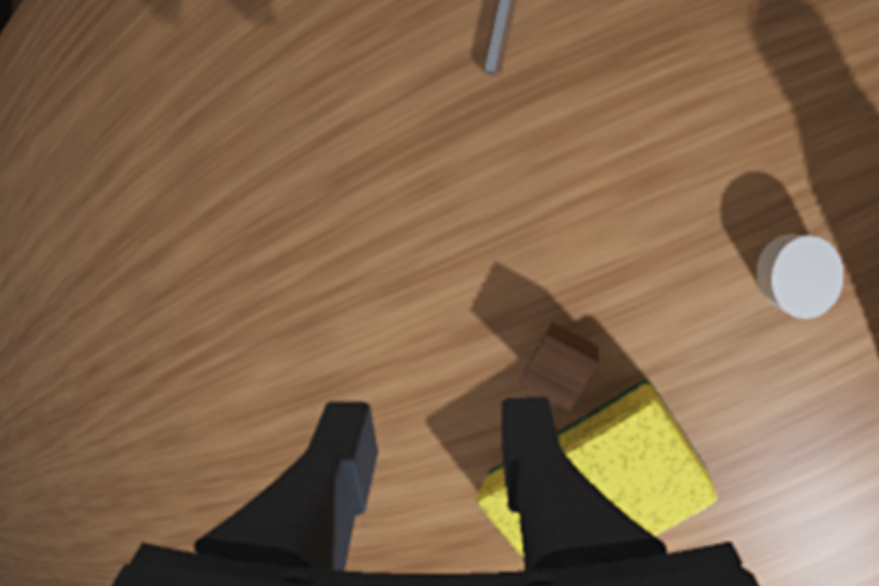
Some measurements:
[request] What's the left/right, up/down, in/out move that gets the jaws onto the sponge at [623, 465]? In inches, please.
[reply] 2.8 inches to the right; 2.8 inches down; 2.4 inches forward.
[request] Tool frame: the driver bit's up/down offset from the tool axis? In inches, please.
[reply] 4.1 inches up.
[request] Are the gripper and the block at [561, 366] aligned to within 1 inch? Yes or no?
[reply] No.
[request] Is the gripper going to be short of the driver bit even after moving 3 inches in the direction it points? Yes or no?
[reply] Yes.
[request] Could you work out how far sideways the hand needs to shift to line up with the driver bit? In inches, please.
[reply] 0.9 inches to the right.
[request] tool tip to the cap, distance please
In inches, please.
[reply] 6.2 inches.
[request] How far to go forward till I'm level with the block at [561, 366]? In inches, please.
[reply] 3.3 inches.
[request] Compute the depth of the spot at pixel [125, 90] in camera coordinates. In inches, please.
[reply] 10.7 inches.
